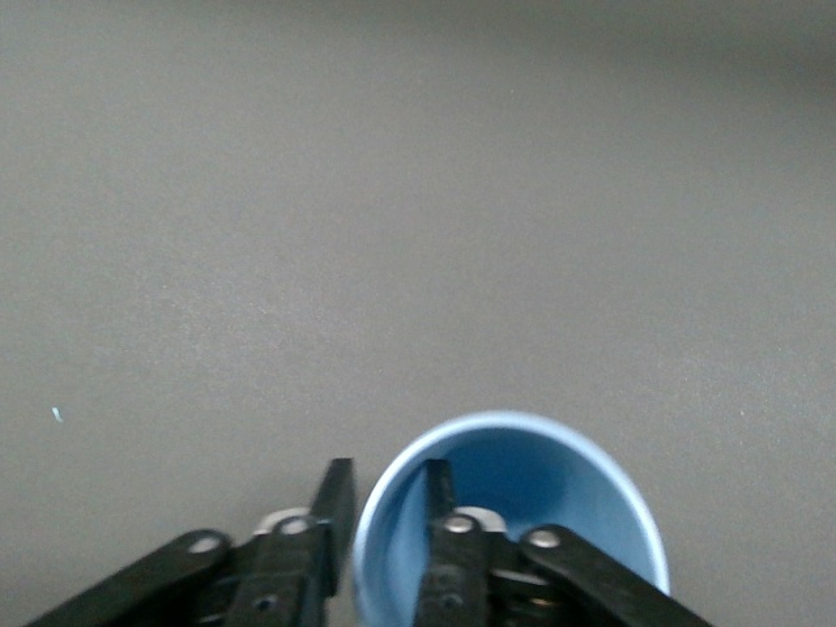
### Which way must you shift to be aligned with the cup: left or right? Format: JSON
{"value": "right"}

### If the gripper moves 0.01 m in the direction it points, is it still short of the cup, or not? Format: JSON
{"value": true}

